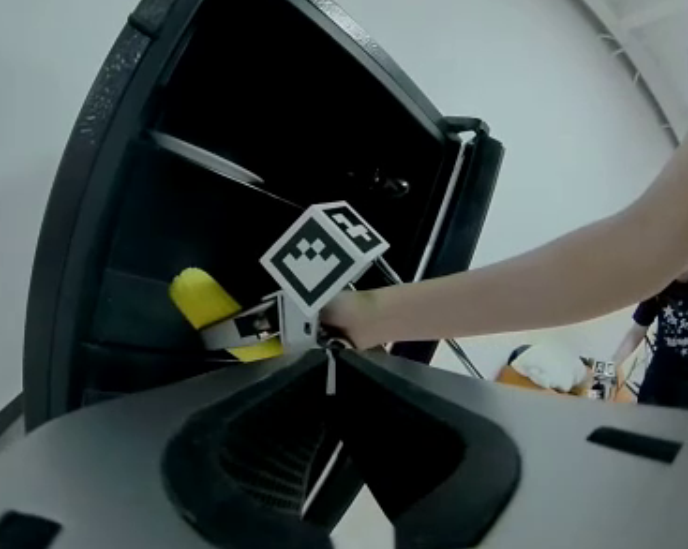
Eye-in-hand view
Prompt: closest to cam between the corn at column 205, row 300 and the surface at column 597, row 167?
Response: the corn at column 205, row 300

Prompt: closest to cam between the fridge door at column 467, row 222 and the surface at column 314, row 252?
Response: the surface at column 314, row 252

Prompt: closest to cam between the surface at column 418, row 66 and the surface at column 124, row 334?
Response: the surface at column 124, row 334

